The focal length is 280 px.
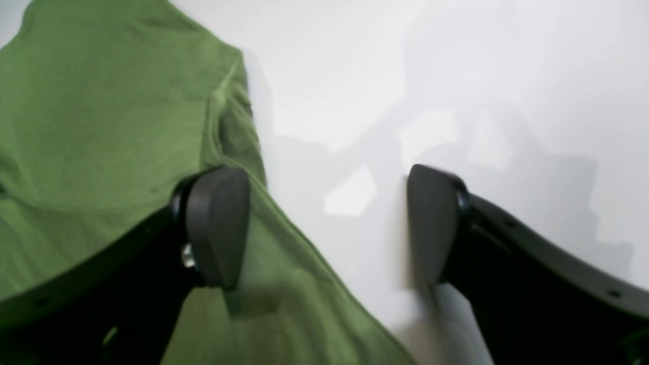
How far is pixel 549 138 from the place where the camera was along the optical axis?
9.9 centimetres

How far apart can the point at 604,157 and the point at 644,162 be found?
0.012 m

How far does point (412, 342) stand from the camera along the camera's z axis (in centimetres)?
12.1

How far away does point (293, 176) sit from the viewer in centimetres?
12.7

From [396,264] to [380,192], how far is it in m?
0.032

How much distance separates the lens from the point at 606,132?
0.094 m

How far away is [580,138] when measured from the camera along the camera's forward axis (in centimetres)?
9.6

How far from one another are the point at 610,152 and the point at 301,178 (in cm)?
11.4

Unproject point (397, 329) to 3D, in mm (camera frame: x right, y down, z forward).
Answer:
(32, 64, 122)

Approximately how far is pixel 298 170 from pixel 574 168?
0.105 m

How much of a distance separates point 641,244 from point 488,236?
76mm

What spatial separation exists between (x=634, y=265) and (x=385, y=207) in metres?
0.089

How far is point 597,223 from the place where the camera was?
9.7 cm

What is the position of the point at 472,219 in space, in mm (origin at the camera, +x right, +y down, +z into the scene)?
(38, 10, 72)

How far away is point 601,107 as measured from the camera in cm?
9.4

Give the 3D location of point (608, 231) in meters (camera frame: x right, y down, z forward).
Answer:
(0.100, 0.017, 0.097)

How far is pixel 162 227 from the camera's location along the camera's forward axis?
71 millimetres

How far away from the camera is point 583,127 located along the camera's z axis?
0.314 ft
